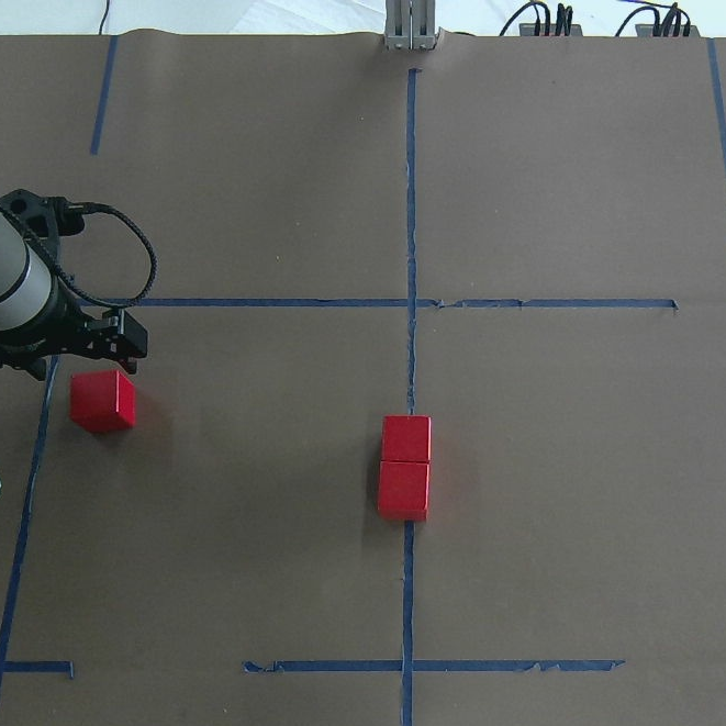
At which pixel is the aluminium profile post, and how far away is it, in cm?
(410, 24), 99.2 cm
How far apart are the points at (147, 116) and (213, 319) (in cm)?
30.4
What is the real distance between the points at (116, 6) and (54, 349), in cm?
78.7
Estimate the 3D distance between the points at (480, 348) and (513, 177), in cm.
24.0
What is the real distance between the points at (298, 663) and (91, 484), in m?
0.293
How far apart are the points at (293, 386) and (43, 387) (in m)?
0.278
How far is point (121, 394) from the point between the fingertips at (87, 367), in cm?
4.4
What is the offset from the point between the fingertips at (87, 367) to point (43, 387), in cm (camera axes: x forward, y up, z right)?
6.2, -2.0, -7.6
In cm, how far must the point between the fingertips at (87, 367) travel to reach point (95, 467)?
11.1
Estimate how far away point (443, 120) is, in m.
0.989
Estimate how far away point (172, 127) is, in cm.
97.9
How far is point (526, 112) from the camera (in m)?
0.993
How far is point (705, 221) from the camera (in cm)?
93.9
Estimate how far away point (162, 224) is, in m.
0.934
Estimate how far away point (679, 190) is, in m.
0.956
